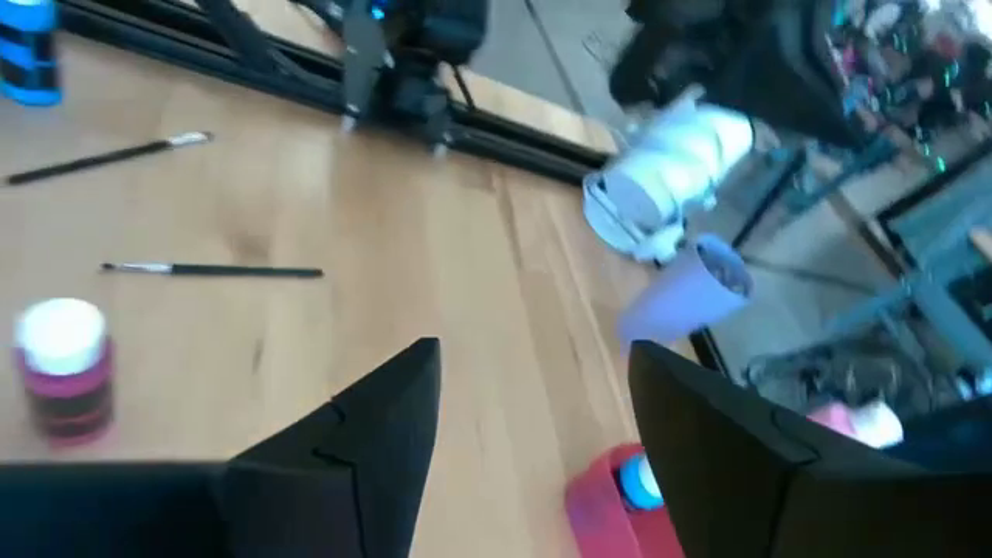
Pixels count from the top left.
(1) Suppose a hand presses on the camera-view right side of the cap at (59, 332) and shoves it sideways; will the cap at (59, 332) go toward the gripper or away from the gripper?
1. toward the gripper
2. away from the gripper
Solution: 2. away from the gripper
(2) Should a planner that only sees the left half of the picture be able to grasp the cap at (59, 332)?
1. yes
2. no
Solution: 1. yes
